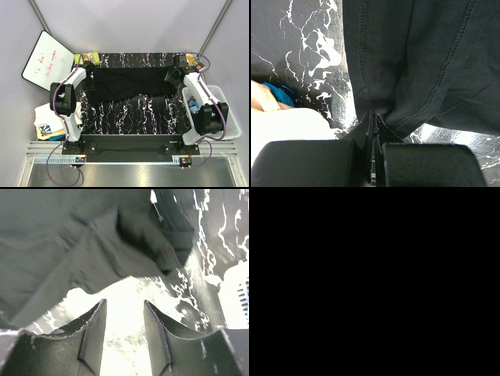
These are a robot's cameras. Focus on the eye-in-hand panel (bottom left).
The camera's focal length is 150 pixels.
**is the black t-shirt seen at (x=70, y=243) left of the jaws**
yes

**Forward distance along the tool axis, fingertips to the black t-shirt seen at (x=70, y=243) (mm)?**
around 174 mm

